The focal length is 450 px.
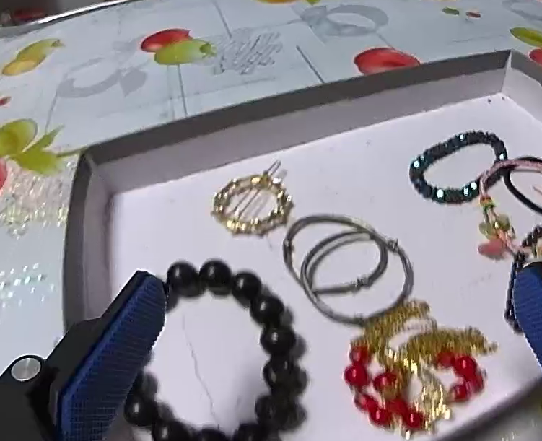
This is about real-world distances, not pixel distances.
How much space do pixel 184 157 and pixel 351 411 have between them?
16.2 centimetres

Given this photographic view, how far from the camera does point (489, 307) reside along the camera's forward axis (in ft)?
0.578

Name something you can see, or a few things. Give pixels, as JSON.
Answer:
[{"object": "dark teal bracelet", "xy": [456, 168]}, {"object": "black bead bracelet", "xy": [224, 359]}, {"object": "gold ring clip", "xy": [253, 207]}]

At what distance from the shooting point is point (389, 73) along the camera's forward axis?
9.99 inches

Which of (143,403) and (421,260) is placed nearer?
(143,403)

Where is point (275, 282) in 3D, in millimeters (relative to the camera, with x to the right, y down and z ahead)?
(2, 28, 200)

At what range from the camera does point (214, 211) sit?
8.97 inches

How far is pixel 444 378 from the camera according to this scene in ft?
0.512

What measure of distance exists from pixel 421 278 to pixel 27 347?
7.40 inches

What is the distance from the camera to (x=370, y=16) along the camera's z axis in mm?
417

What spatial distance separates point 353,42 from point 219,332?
297 mm

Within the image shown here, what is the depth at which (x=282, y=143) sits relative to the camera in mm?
261

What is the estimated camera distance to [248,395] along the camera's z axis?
163mm

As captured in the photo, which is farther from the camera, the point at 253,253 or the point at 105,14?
the point at 105,14

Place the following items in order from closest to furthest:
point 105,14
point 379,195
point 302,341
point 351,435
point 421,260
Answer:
point 351,435, point 302,341, point 421,260, point 379,195, point 105,14

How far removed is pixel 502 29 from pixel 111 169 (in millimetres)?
394

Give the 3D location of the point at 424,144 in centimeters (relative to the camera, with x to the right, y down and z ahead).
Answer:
(9.3, -4.5, 25.7)

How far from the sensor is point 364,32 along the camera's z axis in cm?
38.6
